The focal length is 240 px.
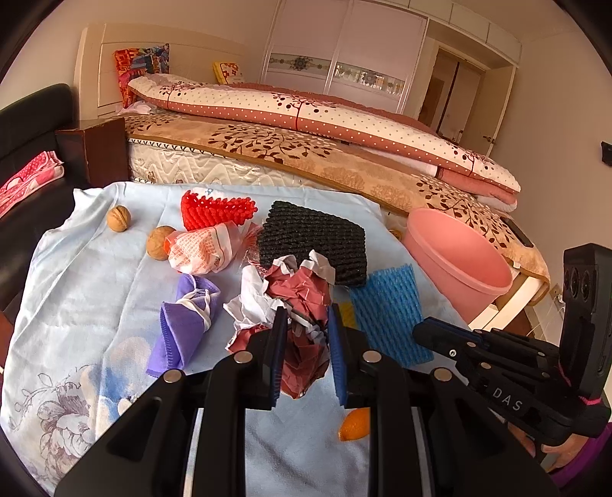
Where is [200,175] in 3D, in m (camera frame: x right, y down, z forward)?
(-0.327, -0.236, 0.642)

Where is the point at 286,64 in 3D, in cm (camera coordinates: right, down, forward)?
(-24.5, -226.8, 217.0)

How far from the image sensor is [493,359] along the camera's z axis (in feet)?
0.31

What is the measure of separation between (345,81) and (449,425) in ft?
9.56

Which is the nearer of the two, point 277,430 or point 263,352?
point 263,352

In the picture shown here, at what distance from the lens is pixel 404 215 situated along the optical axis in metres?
0.54

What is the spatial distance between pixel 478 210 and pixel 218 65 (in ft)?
6.77

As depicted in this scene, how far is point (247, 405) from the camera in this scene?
66 mm

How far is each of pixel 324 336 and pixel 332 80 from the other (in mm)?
2883

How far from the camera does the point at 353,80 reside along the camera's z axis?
2.11 meters

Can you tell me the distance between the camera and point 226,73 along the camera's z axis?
1472 mm

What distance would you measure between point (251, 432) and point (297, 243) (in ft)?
0.52

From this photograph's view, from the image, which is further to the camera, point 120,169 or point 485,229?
point 120,169

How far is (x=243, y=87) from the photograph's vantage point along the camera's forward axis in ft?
4.56

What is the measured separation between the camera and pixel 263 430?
0.12 m

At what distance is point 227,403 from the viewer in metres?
0.06

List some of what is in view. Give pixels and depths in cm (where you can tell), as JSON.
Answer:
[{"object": "bed", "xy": [306, 153], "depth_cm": 57.6}, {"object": "pale blue cloth", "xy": [96, 291]}, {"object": "orange peel", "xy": [356, 423], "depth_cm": 12.8}, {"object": "purple cloth", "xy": [184, 321], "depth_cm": 14.6}, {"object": "red foam net", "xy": [214, 208]}, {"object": "red-and-white printed wrapper", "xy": [203, 249], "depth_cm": 18.5}]

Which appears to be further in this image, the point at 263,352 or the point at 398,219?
the point at 398,219
